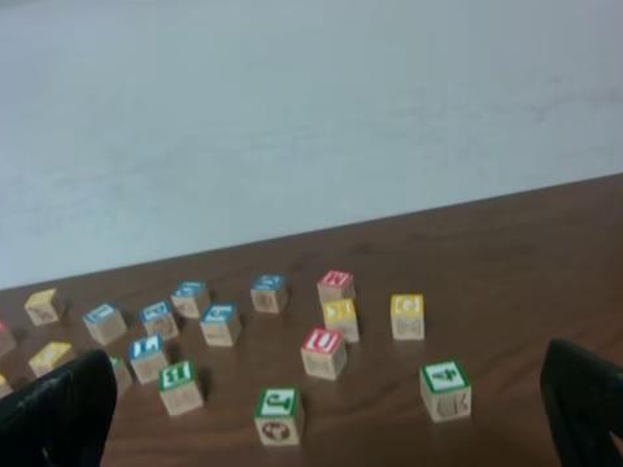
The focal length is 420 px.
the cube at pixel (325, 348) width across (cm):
4.1
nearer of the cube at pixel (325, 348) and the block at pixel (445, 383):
block
